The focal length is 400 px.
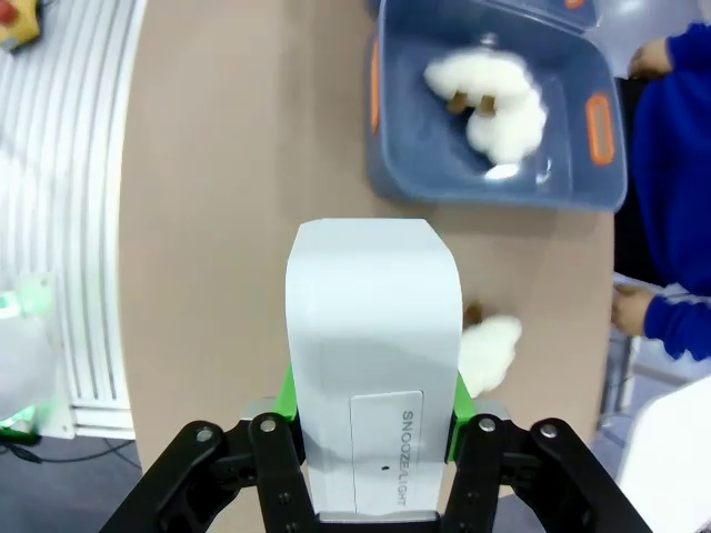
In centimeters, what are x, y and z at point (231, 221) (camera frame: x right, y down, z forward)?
(-11.7, -5.0, 36.5)

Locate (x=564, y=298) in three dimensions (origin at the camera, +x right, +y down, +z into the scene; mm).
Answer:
(261, 30, 458)

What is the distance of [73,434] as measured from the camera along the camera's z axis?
17.72 inches

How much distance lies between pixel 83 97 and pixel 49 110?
0.063m

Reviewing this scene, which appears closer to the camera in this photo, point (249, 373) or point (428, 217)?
point (249, 373)

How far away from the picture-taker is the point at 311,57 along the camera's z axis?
1.218ft

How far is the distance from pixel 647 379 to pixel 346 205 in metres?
1.950

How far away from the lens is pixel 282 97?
0.368m

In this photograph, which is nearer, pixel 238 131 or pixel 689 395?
pixel 238 131

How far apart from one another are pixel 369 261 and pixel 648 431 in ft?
2.468

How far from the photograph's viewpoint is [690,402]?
586 millimetres

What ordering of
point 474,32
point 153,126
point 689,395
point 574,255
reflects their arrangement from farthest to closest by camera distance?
point 689,395 → point 574,255 → point 474,32 → point 153,126

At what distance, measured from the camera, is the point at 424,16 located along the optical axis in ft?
1.129

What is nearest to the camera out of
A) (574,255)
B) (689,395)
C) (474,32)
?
(474,32)

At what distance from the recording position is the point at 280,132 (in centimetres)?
37.0

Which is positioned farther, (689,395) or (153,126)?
(689,395)

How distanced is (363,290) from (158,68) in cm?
38.0

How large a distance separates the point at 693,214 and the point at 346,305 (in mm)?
617

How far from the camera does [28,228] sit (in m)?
0.437

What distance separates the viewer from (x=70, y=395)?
1.501 ft

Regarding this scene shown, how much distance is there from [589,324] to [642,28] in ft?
7.647

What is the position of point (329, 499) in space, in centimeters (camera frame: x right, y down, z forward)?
(-0.9, 7.7, 12.3)

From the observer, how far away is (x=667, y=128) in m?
0.446
